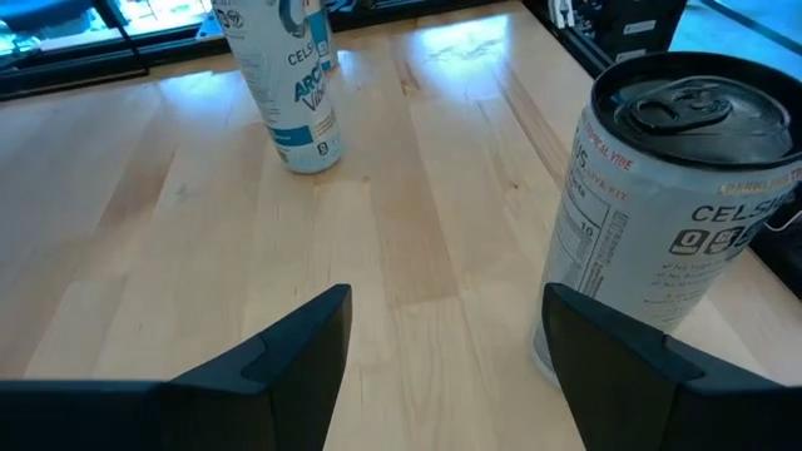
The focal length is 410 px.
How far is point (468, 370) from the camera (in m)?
0.223
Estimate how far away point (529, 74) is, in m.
0.418
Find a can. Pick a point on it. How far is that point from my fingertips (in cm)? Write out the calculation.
Where the fingertips would meet: at (442, 300), depth: about 11.0 cm
Can: at (266, 24), depth: about 25.1 cm
Forward = object depth - fingertip depth = 25.1 - 11.0 = 14.1 cm
Right of the fingertips: about -9.6 cm
Down from the fingertips: about -14.7 cm
Total distance = sqrt(forward^2 + right^2 + down^2) = sqrt(14.1^2 + (-9.6)^2 + (-14.7)^2) = 22.5 cm
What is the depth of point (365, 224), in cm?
30.4
